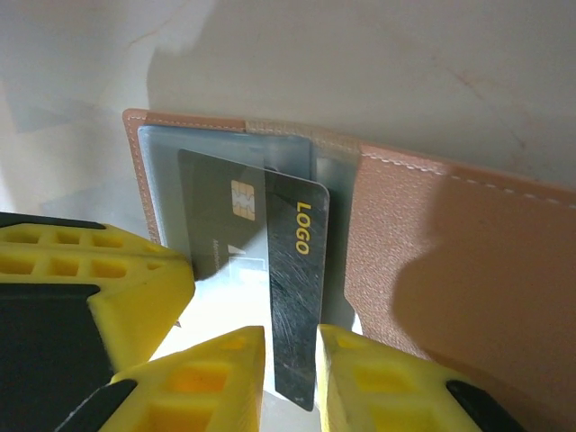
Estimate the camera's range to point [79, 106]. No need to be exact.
16 cm or so.
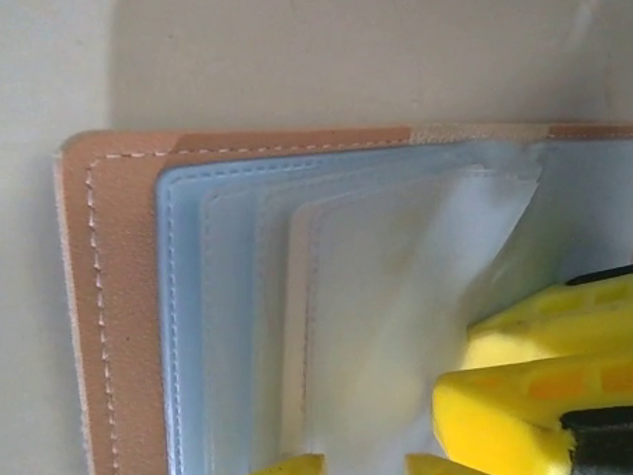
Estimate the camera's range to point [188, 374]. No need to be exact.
9 cm or so.
